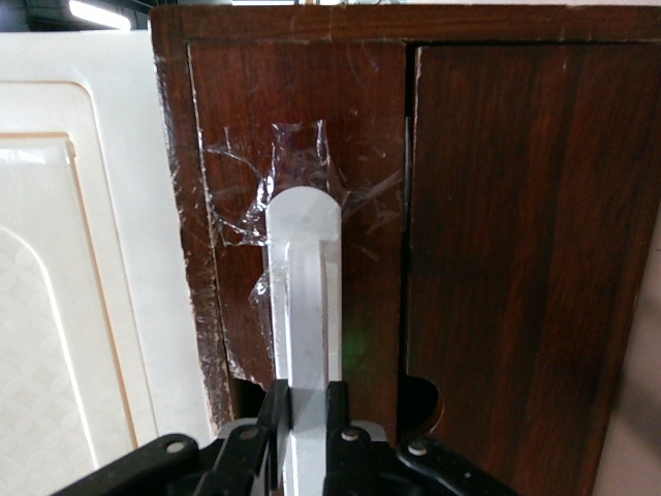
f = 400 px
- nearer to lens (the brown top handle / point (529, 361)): no brown top handle visible
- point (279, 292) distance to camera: 17 cm
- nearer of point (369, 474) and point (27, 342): point (369, 474)
